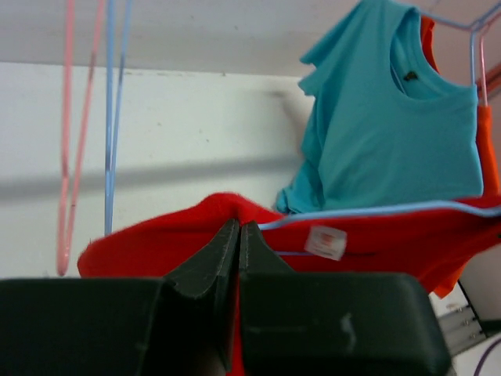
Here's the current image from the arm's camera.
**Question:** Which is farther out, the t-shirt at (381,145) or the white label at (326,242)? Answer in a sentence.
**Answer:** Of the t-shirt at (381,145) and the white label at (326,242), the camera is farther from the t-shirt.

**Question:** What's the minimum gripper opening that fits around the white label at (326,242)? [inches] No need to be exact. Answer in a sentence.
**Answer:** The span of the white label at (326,242) from edge to edge is 1 inch.

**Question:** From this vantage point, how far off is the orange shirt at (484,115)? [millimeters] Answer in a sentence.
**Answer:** The camera is separated from the orange shirt at (484,115) by 386 millimeters.

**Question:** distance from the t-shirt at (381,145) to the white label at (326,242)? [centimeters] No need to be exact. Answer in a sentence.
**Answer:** The 3D distance between the t-shirt at (381,145) and the white label at (326,242) comes to 36 centimeters.

